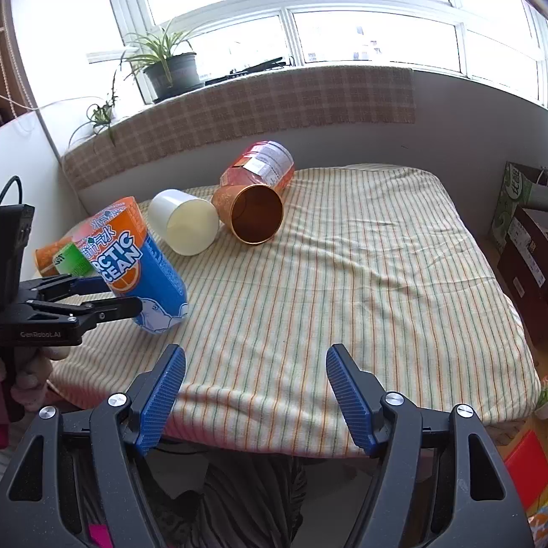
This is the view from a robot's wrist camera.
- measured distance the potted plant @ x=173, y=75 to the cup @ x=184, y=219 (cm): 49.0
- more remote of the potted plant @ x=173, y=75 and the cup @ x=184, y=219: potted plant
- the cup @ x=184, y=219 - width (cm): 6.8
